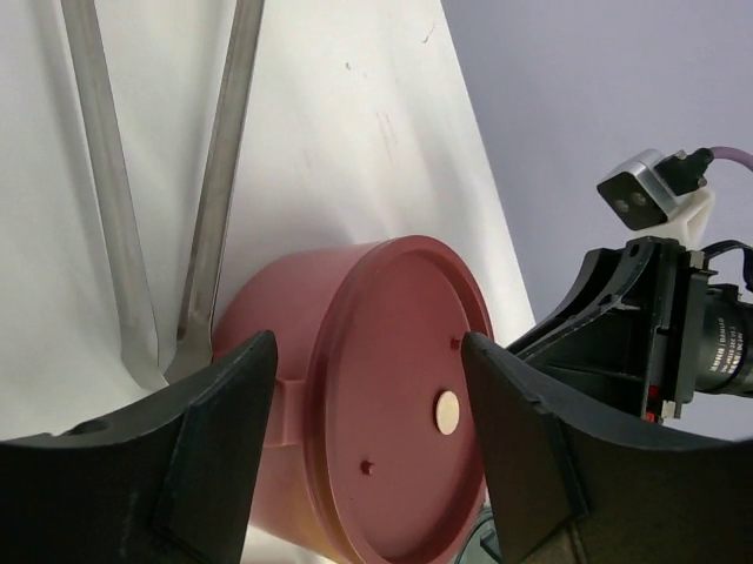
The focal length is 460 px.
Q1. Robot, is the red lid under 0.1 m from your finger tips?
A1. Yes

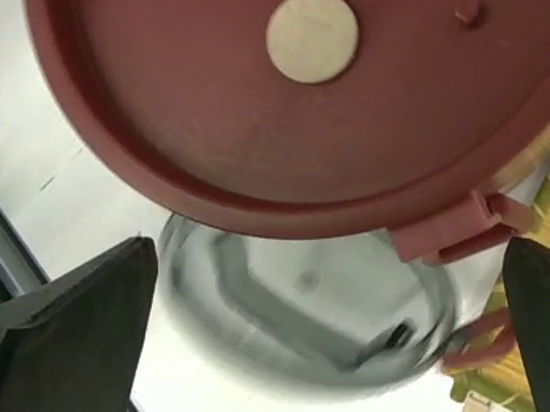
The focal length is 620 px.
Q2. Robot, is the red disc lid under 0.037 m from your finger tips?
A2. No

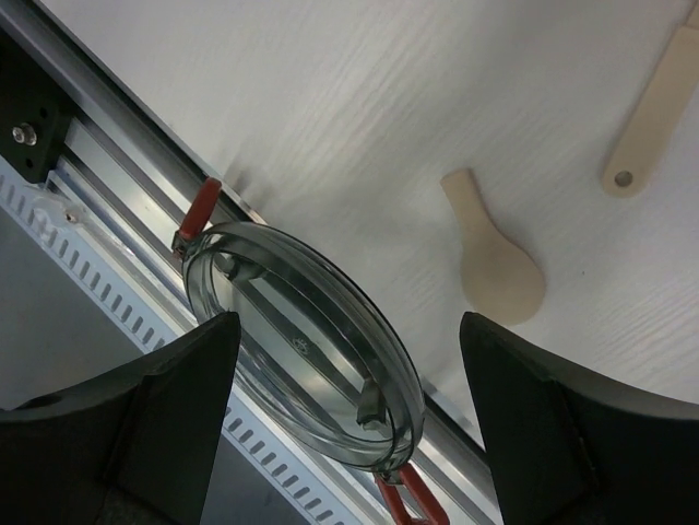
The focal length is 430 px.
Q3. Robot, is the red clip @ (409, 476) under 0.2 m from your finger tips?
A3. Yes

